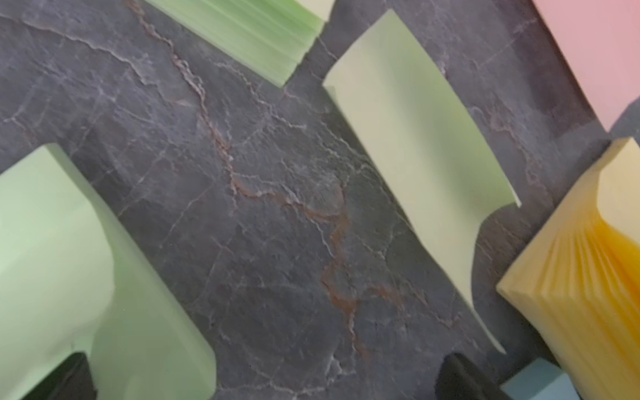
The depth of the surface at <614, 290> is 12.7 cm.
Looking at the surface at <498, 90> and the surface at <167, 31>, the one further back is the surface at <498, 90>.
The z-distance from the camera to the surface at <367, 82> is 13.5 cm.
